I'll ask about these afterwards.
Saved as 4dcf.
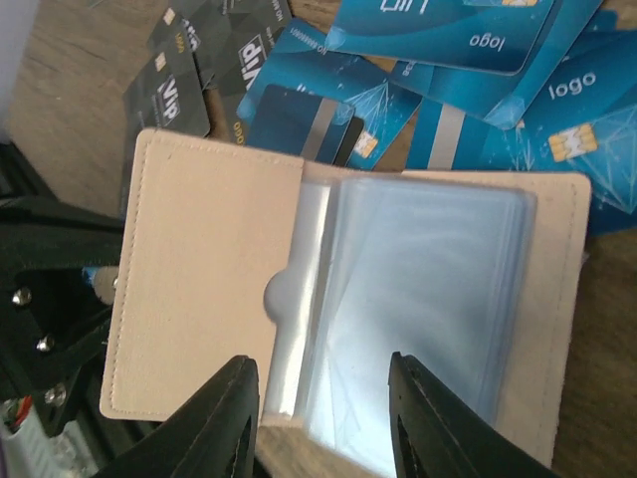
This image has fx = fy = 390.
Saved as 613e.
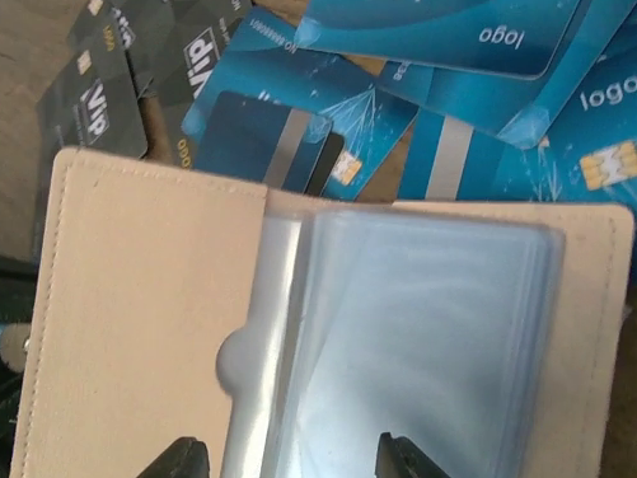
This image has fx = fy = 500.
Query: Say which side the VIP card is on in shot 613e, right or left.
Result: right
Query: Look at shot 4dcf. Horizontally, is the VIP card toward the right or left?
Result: right
